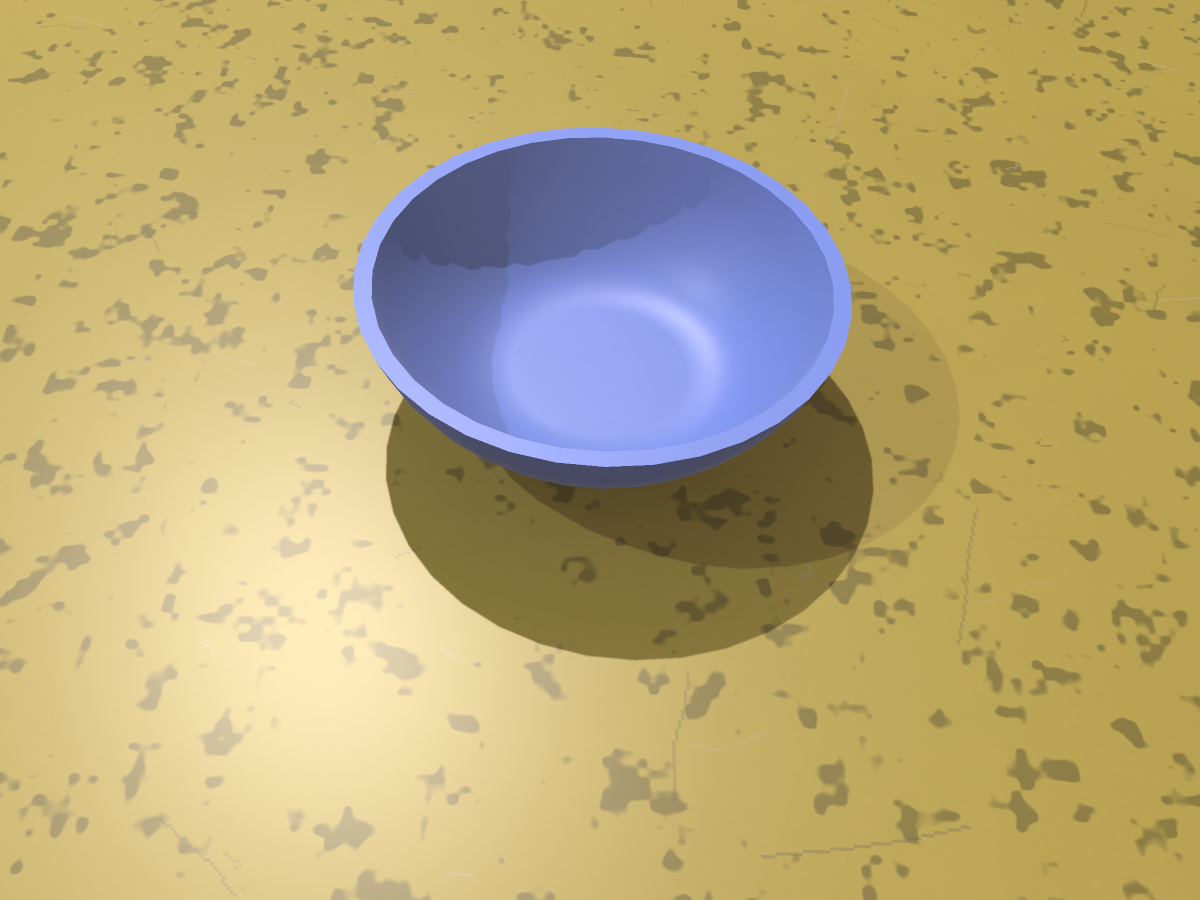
[request] What's the depth to the bowl at (602,304)? Measure in millimetres. No need to be exact.
[reply] 264
[request] From the camera, how far is the spot at pixel (481,149)? Measure in millimetres. No need to be exact.
[reply] 258
[request] As seen in the photo, which lies farther from the camera: the spot at pixel (415,103) or the spot at pixel (521,679)?
[reply] spot at pixel (415,103)
[request] Estimate the real-world distance between the bowl at (602,304) and the spot at pixel (481,149). Measure in millimetres. No need to be exact.
[reply] 36
[request] Tell me the distance from the viewpoint to the spot at pixel (520,351). Measure in millimetres. No need to be exact.
[reply] 255
[request] Given 670mm, is the spot at pixel (595,121) nearer the camera than that?
[reply] Yes.
[request] Say which is more distant from the camera: the spot at pixel (597,111) or the spot at pixel (316,457).
[reply] spot at pixel (597,111)
[request] Please estimate how far the spot at pixel (597,111) lies from the spot at pixel (415,103). Measure in millimetres. No need to be exact.
[reply] 40
